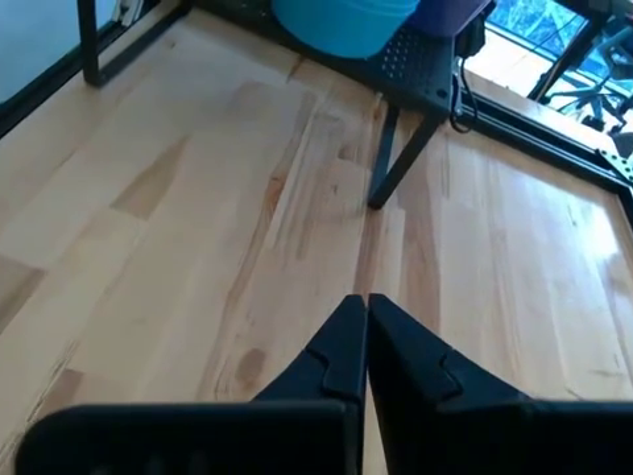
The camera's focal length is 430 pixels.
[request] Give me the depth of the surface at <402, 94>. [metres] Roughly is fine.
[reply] 0.34m
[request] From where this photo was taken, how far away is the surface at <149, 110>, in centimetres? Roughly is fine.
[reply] 43cm
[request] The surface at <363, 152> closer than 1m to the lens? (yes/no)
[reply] Yes
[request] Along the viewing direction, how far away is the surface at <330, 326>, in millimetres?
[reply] 84mm
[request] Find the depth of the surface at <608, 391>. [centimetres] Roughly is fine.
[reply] 41cm
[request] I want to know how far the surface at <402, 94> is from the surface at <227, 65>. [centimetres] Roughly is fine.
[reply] 26cm
